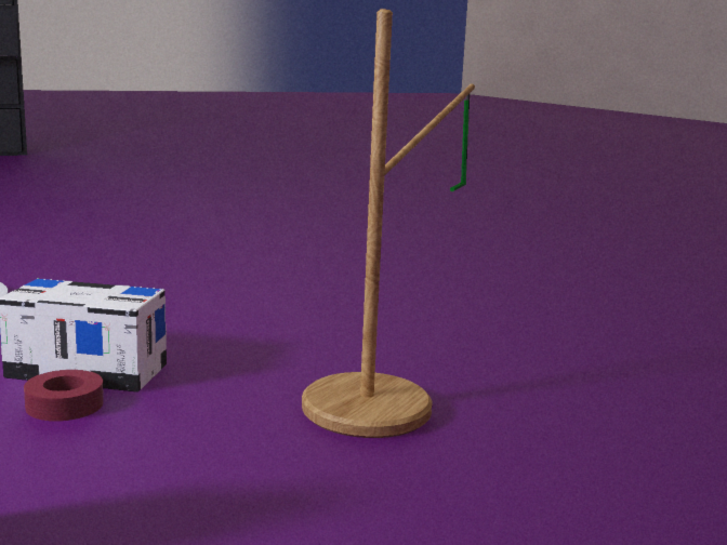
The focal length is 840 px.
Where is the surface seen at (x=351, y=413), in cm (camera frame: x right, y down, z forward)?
(-1.0, 10.9, 65.1)

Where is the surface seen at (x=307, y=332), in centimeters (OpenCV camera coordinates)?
(-5.8, 6.2, 87.3)

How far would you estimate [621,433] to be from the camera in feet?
2.211

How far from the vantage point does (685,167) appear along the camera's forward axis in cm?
234.1

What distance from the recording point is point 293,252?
3.964ft

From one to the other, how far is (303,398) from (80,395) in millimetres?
176

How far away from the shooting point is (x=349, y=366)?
0.786 meters

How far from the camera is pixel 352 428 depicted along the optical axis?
0.639 m

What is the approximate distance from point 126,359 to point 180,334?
152 millimetres

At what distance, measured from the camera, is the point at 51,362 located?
0.708 m

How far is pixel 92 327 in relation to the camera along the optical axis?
694mm

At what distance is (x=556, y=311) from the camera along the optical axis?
0.982m

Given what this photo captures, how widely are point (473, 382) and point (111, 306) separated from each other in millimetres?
324
